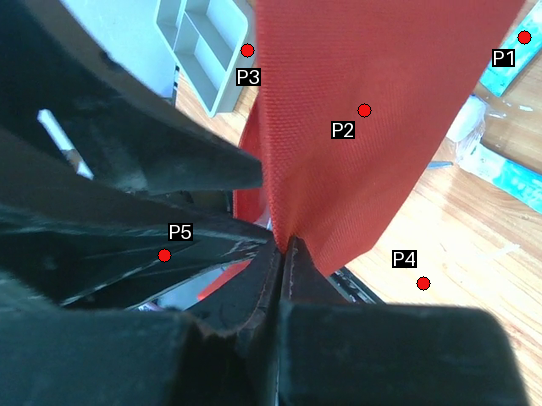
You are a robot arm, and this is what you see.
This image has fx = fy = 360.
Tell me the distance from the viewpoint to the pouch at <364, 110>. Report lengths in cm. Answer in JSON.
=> {"estimate_cm": 11.3}
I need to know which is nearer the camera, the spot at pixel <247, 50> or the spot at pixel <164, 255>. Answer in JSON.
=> {"estimate": "spot at pixel <164, 255>"}
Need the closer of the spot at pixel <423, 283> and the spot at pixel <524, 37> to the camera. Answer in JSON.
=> {"estimate": "spot at pixel <524, 37>"}
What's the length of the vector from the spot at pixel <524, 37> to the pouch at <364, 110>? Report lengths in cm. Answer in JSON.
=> {"estimate_cm": 19.5}
